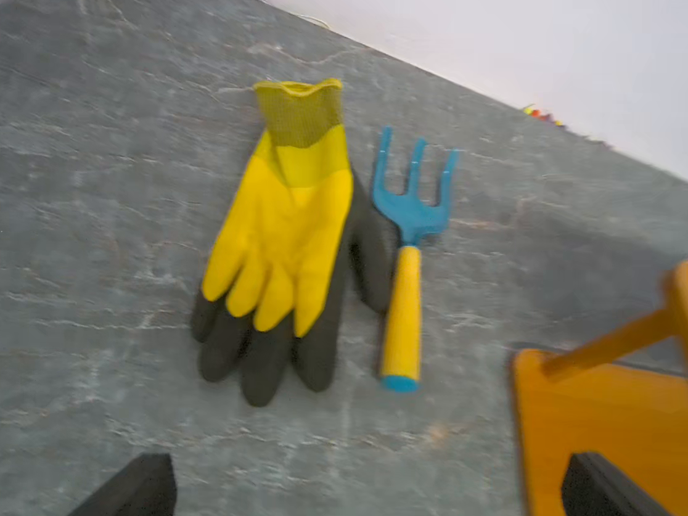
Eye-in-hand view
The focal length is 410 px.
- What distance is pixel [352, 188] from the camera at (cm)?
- 31.3 cm
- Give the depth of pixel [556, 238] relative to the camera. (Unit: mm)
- 394 mm
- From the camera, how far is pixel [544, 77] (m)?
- 0.476 m
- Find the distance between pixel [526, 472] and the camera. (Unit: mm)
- 278 mm
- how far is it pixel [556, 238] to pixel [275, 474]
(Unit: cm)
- 31.7 cm
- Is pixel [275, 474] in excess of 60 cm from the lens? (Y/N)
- N
